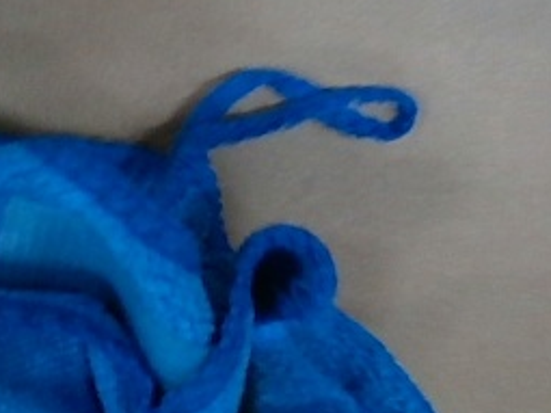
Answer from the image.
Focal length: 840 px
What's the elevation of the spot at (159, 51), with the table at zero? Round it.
~0.00 m
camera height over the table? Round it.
~0.15 m
